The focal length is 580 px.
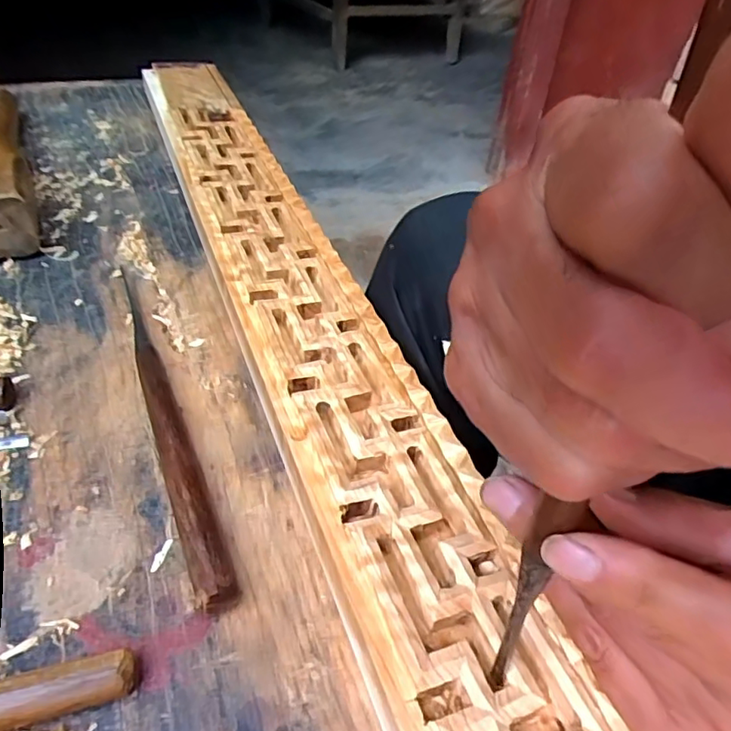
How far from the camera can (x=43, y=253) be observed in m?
0.42

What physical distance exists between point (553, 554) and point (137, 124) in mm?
610

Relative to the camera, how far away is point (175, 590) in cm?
25.1

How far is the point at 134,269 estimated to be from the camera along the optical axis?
1.377ft

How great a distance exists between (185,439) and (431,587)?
0.14 metres

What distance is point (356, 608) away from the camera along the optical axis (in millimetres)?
231

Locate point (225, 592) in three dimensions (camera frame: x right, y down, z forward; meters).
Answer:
(-0.057, 0.092, 0.234)

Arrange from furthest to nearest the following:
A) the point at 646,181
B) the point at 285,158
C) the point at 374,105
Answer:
1. the point at 374,105
2. the point at 285,158
3. the point at 646,181

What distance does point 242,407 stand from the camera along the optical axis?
0.33m

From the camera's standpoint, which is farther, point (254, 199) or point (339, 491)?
point (254, 199)

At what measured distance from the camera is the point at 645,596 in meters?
0.15

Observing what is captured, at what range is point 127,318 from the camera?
374mm

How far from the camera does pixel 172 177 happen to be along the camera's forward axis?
526mm

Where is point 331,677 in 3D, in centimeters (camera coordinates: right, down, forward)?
(-1.4, 12.5, 23.1)

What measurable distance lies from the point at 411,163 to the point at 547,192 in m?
1.70

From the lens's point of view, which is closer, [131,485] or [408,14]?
[131,485]

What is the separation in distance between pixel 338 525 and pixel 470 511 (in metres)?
0.06

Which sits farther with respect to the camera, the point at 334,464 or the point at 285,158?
the point at 285,158

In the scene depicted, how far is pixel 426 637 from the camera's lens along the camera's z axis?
0.23 m

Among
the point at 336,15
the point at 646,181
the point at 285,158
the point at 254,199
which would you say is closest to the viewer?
the point at 646,181

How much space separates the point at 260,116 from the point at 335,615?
1836mm

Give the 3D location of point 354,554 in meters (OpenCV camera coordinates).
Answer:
(-0.005, 0.080, 0.243)

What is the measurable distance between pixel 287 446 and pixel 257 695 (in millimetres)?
109
